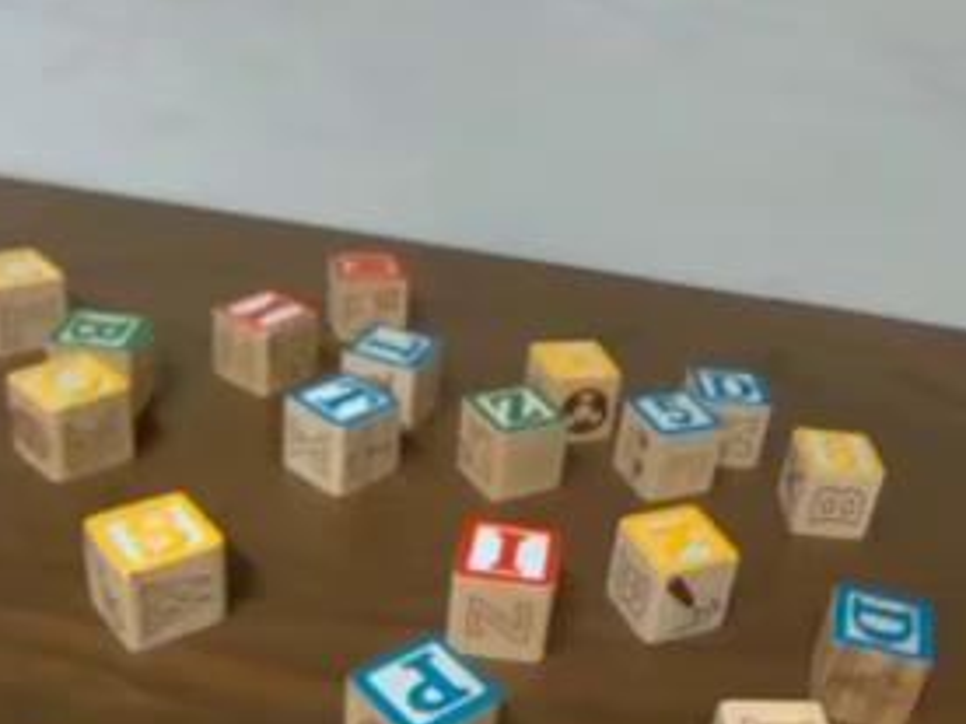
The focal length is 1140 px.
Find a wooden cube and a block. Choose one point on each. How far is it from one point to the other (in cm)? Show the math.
Wooden cube: at (155, 571), depth: about 31.7 cm
Block: at (421, 694), depth: about 29.2 cm
Difference across the image: about 8.4 cm
Depth difference = 31.7 - 29.2 = 2.5 cm
Distance = sqrt(difference across the image^2 + depth difference^2) = sqrt(8.4^2 + 2.5^2) = 8.8 cm
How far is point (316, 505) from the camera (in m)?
0.401
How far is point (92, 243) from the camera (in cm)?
54.6
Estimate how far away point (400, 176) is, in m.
0.595
